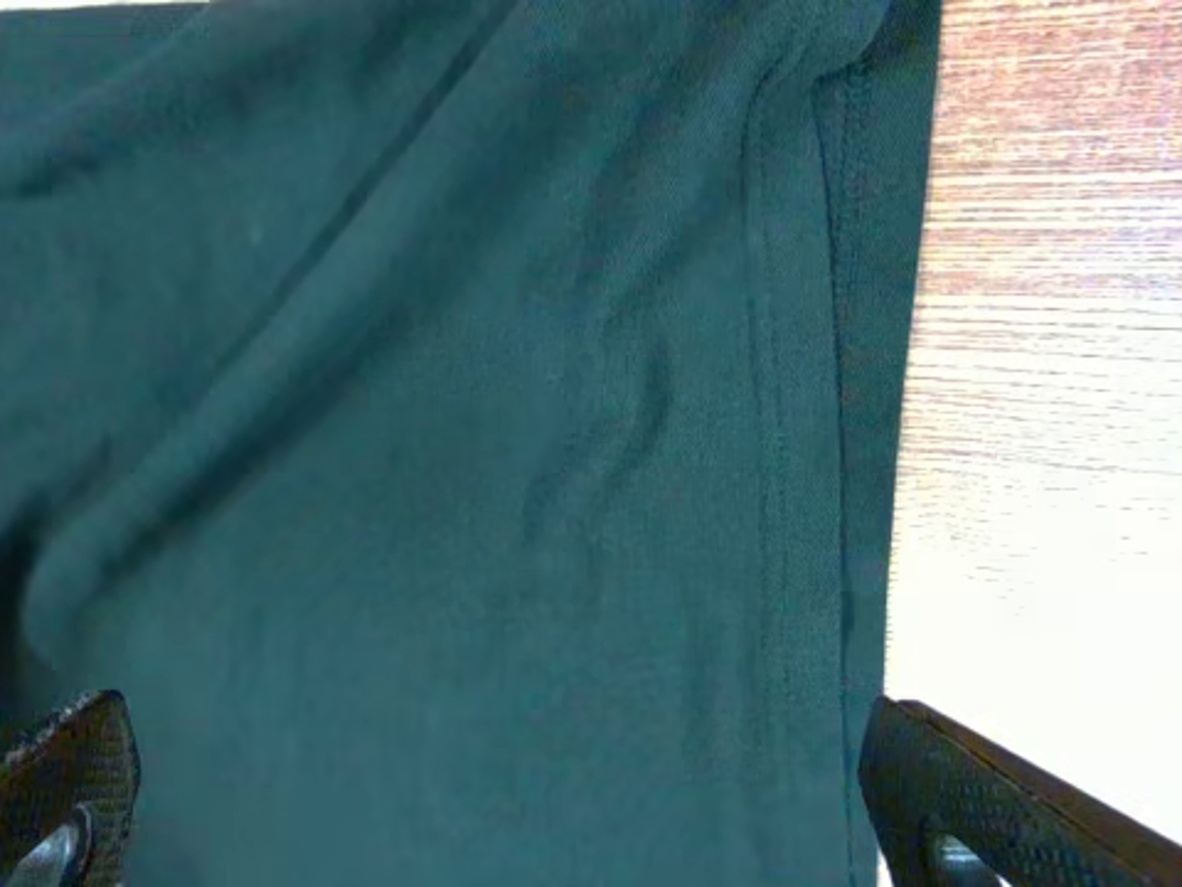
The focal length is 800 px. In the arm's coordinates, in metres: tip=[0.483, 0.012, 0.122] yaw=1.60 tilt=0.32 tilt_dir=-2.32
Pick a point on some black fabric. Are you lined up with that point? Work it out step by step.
Black fabric: at (323, 331)
Spot straight below the gripper: (628, 473)
Gap right in the image: about -0.090 m
Gap up in the image: about 0.037 m
Image right, in the arm's axes = (cos(yaw), sin(yaw)) = (cos(1.60), sin(1.60)) = (-0.029, 1.000)
Image up, in the arm's axes = (-sin(yaw), cos(yaw)) = (-1.000, -0.029)
Move = gap right * image right + gap up * image up = -0.090 * (-0.029, 1.000) + 0.037 * (-1.000, -0.029) = (-0.034, -0.091) m
New position = tip + move = (0.483, 0.012) + (-0.034, -0.091) = (0.449, -0.079) m
Distance to move = sqrt((-0.034)^2 + (-0.091)^2) = 0.097 m
Lined up (within 0.02 m)? 0.097 >= 0.02, so no
